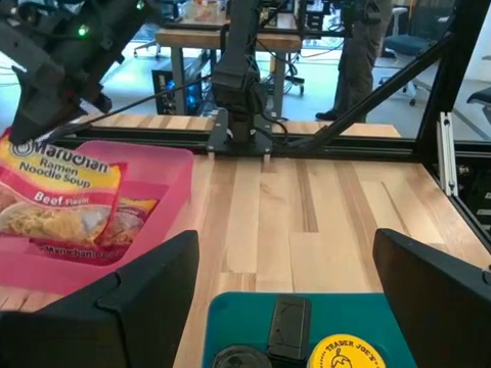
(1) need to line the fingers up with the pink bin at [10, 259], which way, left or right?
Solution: left
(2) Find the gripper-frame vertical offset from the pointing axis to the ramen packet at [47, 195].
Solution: down 7.4 cm
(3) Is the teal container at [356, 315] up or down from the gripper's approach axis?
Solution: down
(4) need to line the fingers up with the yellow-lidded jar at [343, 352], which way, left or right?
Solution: right
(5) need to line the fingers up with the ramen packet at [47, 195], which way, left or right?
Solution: left
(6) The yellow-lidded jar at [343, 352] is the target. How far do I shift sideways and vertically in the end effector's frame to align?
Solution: right 4.2 cm, down 11.8 cm
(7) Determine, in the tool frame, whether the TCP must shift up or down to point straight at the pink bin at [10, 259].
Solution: down
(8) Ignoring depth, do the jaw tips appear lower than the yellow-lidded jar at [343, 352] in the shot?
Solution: no
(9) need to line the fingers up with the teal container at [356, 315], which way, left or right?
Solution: right
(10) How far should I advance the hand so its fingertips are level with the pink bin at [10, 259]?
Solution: about 19.3 cm
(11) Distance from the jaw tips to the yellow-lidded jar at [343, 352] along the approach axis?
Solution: about 6.8 cm
